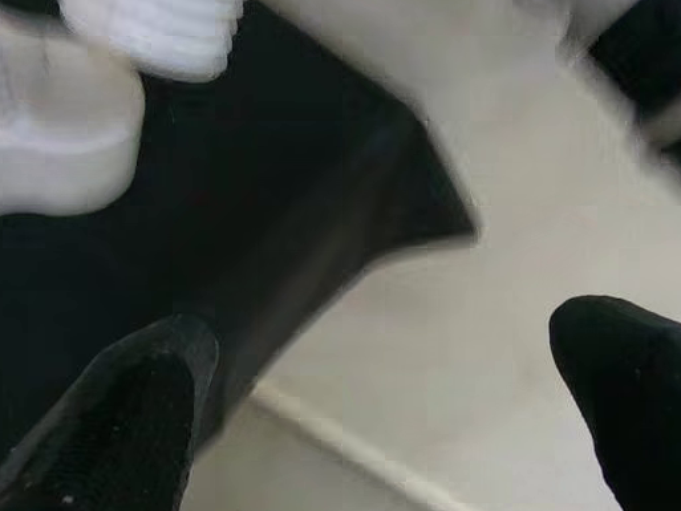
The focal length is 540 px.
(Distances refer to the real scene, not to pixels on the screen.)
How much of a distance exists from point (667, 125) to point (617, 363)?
0.176m

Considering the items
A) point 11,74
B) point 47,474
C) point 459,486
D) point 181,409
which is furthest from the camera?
point 459,486

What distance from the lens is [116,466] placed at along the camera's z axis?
0.064m

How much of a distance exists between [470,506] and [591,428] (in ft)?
3.000

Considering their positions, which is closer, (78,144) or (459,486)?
(78,144)

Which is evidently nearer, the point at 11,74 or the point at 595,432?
the point at 595,432

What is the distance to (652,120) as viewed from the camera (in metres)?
0.219

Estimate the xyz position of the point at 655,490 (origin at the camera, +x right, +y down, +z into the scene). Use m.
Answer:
(0.042, 0.031, 0.071)

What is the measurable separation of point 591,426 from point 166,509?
6.7cm

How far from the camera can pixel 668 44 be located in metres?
0.198

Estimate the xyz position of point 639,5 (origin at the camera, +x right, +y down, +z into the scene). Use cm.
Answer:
(10.8, -9.1, 19.7)

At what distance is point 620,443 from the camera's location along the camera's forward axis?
78 mm

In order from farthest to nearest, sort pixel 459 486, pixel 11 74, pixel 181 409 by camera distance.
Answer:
pixel 459 486 > pixel 11 74 > pixel 181 409

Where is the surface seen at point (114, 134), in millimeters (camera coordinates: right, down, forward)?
(-94, -50, 227)

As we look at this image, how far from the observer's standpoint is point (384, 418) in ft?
2.775

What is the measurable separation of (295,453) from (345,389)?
0.173m

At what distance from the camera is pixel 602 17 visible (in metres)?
0.208

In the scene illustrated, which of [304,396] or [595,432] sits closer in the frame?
[595,432]

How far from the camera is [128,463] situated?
0.217ft

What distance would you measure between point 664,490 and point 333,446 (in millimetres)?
918

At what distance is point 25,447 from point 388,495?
971 mm

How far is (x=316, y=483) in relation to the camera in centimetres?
90.6

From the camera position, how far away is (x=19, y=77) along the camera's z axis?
0.216m
